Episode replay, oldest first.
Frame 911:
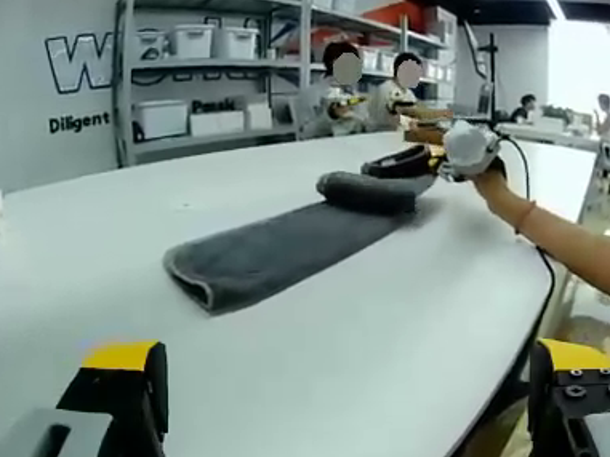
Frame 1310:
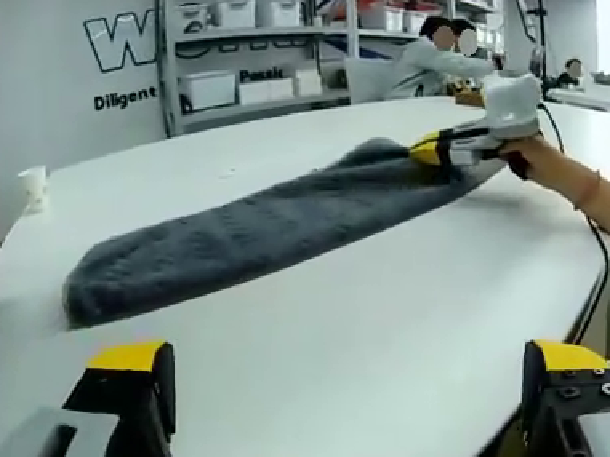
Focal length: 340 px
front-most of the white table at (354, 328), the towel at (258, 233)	The white table
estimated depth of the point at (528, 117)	31 centimeters
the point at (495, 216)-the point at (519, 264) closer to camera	The point at (519, 264)
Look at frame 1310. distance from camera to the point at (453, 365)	19 centimeters
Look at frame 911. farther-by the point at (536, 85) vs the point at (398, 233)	408 centimeters
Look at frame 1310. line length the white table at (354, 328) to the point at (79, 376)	22 centimeters
